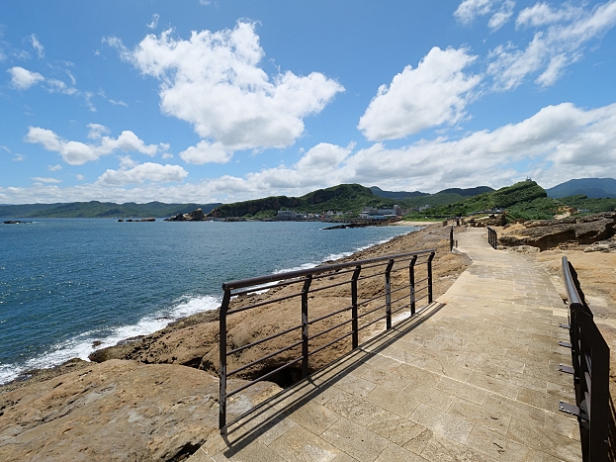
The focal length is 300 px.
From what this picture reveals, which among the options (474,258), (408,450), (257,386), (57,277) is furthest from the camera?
(57,277)

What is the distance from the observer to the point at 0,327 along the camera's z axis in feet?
46.2

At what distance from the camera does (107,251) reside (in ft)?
141

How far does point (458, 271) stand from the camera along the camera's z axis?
11.5 m

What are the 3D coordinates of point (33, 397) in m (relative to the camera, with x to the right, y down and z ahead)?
(-6.29, 3.81, 6.77)

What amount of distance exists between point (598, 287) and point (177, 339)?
1197 cm

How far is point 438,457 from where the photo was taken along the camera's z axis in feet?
8.36

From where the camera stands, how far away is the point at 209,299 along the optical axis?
1870 centimetres

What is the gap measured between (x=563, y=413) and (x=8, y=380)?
556 inches

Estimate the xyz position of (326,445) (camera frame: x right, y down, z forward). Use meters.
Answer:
(0.17, 1.95, 2.69)

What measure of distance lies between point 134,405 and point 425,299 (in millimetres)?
6708

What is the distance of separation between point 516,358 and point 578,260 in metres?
8.65

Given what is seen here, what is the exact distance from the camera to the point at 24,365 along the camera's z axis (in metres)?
10.5

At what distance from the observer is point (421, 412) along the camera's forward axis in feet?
10.3

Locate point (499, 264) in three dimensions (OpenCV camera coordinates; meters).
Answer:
(7.90, 1.40, 12.25)

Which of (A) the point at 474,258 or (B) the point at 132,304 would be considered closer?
(A) the point at 474,258

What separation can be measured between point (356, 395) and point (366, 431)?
0.58 m

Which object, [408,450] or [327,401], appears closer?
[408,450]

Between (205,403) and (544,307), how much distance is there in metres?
7.16

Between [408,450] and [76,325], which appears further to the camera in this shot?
[76,325]

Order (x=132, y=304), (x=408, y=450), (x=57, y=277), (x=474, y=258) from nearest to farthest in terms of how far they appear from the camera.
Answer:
(x=408, y=450), (x=474, y=258), (x=132, y=304), (x=57, y=277)

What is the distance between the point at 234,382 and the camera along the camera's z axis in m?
4.67

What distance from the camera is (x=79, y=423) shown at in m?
4.23
